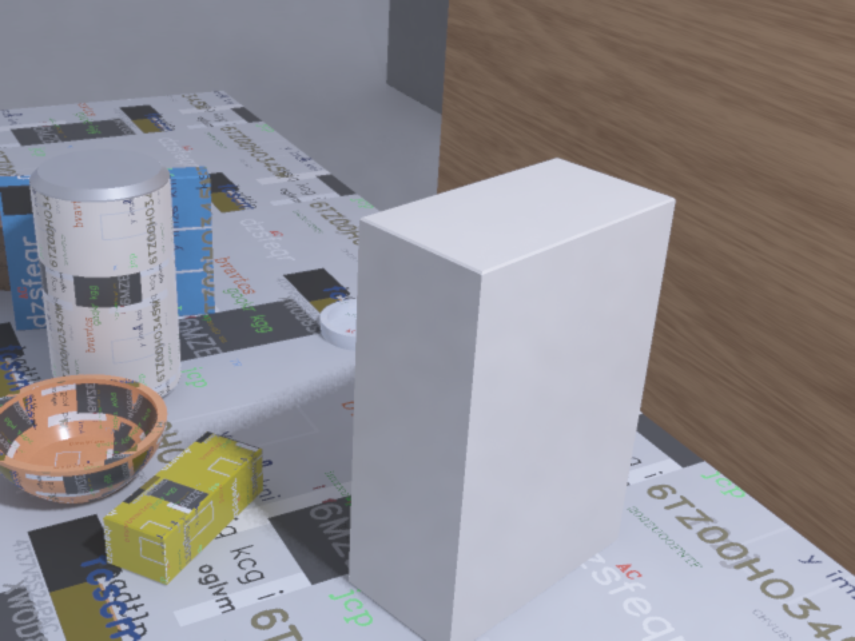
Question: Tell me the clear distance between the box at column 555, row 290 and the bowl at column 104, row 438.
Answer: approximately 4.2 in

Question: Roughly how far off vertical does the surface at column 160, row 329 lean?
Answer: approximately 0°

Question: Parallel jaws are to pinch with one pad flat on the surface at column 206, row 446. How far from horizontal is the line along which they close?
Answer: approximately 90°

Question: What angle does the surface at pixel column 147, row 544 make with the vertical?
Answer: approximately 0°

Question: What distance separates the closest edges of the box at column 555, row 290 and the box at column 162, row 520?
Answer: approximately 2.5 in

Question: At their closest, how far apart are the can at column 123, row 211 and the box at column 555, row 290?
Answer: approximately 6.6 in

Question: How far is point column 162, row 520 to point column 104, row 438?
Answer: approximately 3.9 in

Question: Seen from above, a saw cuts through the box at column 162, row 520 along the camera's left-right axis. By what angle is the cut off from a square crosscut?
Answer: approximately 23°

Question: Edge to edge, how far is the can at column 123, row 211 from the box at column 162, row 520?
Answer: approximately 2.6 in

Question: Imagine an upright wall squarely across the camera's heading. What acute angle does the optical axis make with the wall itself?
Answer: approximately 63°

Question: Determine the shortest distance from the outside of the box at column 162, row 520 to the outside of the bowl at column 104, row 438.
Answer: approximately 0.4 in

